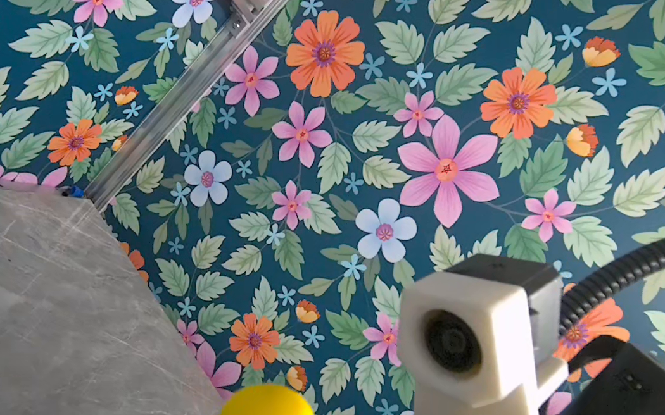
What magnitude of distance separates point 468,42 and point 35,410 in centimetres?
69.0

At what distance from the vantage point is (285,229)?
2.274ft

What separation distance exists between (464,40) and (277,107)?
11.34 inches

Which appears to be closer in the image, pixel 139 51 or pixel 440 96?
pixel 139 51

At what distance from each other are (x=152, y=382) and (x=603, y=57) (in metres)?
0.715

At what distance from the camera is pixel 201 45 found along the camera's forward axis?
0.688m

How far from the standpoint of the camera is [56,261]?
0.517m

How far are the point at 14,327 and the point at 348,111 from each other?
1.724ft

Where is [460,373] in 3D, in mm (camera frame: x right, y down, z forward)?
(36, 46, 126)

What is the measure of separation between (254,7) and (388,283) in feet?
1.470

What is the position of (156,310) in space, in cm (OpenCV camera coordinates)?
(-28.1, 15.3, 62.5)

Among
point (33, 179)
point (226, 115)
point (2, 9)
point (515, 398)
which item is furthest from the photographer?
point (226, 115)

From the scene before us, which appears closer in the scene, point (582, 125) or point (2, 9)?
point (2, 9)

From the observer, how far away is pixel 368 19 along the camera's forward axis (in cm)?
68.8

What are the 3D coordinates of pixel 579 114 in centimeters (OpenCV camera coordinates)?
(32.1, -11.1, 63.7)

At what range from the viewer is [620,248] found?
2.042 feet

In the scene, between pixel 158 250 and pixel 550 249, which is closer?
pixel 550 249

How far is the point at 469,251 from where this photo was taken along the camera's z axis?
2.135ft

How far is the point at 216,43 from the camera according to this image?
0.704 meters

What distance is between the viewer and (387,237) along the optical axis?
0.670 meters

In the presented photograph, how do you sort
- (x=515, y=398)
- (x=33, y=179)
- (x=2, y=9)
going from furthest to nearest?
(x=33, y=179), (x=2, y=9), (x=515, y=398)

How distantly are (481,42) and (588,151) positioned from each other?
0.201 metres

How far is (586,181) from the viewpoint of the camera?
63.3 centimetres
